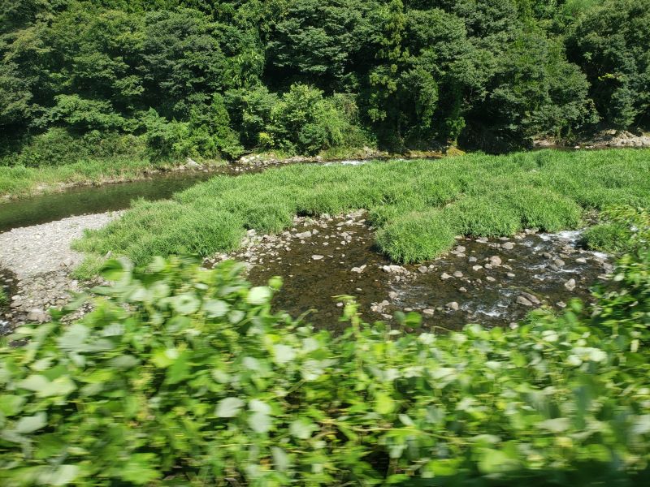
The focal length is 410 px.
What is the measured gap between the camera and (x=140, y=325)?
1.67 metres

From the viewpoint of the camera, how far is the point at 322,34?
33000mm

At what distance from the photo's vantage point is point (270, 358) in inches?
68.1

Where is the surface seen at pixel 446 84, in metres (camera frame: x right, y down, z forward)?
(9.02, -11.85, 30.58)

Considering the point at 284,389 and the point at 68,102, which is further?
the point at 68,102

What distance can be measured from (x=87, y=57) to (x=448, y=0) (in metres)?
28.4

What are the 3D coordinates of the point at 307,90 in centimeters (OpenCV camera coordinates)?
(-136, -1191, 3203)

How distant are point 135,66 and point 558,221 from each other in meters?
34.5

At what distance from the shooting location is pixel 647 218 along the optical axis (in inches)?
164

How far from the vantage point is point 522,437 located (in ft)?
4.26

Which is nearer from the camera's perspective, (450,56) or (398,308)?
(398,308)

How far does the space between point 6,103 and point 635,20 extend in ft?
153

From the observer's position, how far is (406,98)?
31.7 m

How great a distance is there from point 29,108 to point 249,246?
28062 millimetres

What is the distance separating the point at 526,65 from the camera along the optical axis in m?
28.2

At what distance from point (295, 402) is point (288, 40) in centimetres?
3810

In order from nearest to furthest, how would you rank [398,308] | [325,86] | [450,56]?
1. [398,308]
2. [450,56]
3. [325,86]

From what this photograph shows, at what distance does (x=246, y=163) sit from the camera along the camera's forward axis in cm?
3138

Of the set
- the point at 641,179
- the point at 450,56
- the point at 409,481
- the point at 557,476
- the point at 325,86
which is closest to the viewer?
the point at 557,476

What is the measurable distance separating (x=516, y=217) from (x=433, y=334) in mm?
11269

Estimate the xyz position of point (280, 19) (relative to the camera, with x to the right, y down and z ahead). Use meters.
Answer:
(-3.79, -19.23, 35.25)

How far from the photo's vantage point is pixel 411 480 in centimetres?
136
